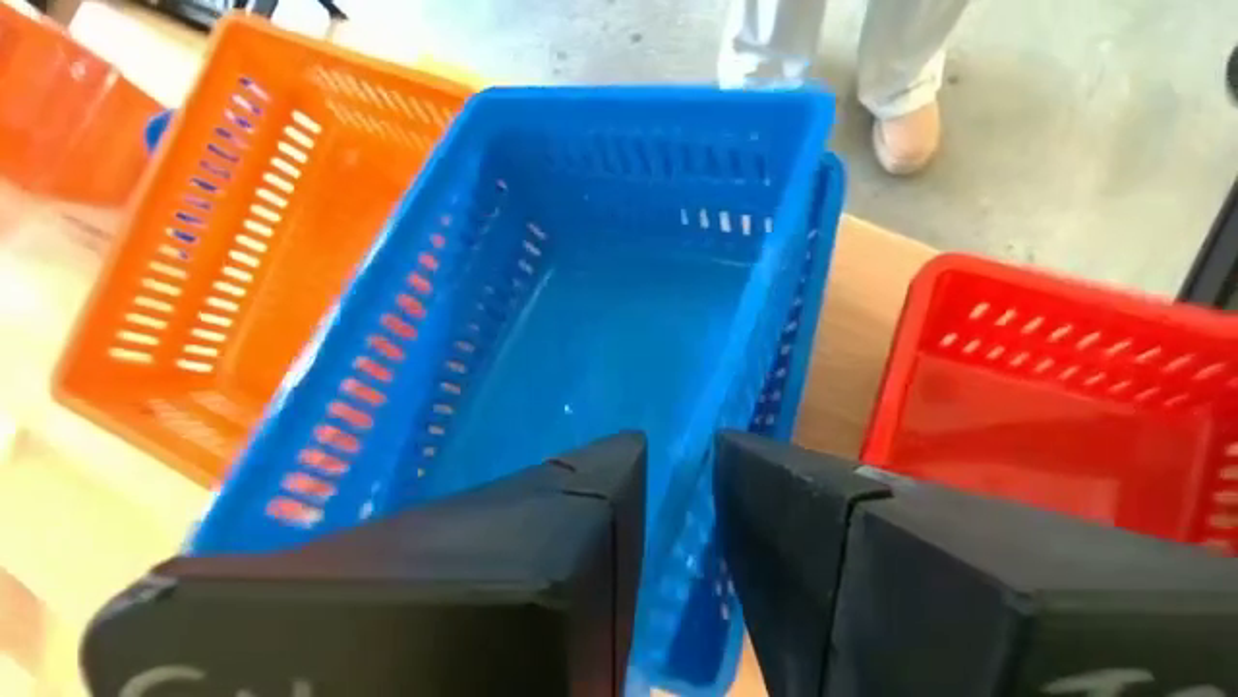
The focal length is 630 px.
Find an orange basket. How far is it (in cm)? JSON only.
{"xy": [306, 126], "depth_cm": 27.4}
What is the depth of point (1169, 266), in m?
1.02
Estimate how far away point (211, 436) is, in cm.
22.4
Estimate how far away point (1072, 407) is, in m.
0.20
